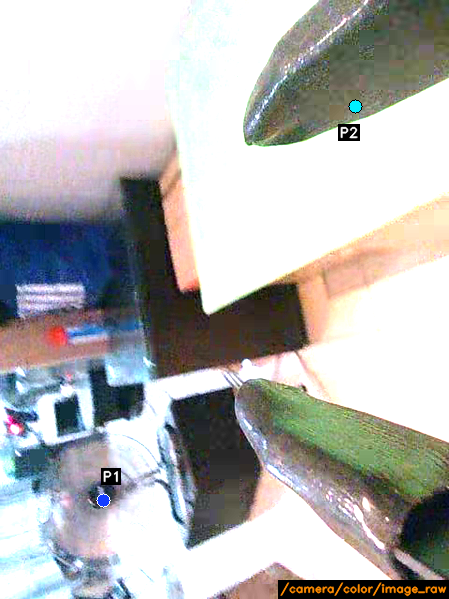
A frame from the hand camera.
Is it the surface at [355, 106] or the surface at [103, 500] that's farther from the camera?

surface at [103, 500]

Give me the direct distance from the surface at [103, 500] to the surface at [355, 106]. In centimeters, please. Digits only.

142.5

